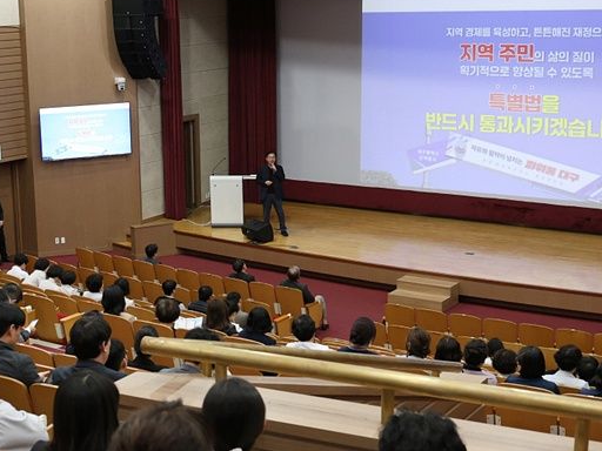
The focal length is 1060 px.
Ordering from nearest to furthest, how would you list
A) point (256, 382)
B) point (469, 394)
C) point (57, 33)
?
point (469, 394)
point (256, 382)
point (57, 33)

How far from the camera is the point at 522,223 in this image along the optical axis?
1440 cm

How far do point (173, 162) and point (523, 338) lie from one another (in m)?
6.79

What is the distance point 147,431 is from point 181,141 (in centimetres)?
1359

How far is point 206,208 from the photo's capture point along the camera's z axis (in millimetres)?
16123

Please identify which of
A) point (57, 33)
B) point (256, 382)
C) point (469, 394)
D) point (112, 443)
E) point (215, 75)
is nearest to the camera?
point (112, 443)

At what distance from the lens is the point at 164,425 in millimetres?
1945

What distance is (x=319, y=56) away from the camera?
1555cm

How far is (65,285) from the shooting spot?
9.51 metres

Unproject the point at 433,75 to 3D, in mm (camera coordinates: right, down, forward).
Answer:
(1740, -1994, 14382)

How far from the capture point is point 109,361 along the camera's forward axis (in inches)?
188

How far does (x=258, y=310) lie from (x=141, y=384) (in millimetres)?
3566

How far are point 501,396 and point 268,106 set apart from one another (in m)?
13.2

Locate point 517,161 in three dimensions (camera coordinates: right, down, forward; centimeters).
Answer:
(277, -83, 1404)

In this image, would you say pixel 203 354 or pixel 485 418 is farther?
pixel 485 418

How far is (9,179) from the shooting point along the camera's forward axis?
45.4ft

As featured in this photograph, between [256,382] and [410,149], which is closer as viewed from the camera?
[256,382]

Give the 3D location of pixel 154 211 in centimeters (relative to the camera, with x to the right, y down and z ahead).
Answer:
(-212, -20, 1524)

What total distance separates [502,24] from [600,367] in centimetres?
795

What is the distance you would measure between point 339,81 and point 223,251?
311 cm

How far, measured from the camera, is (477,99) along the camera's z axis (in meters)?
14.1

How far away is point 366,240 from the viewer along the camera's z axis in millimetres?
13866

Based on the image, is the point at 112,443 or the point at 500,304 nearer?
the point at 112,443
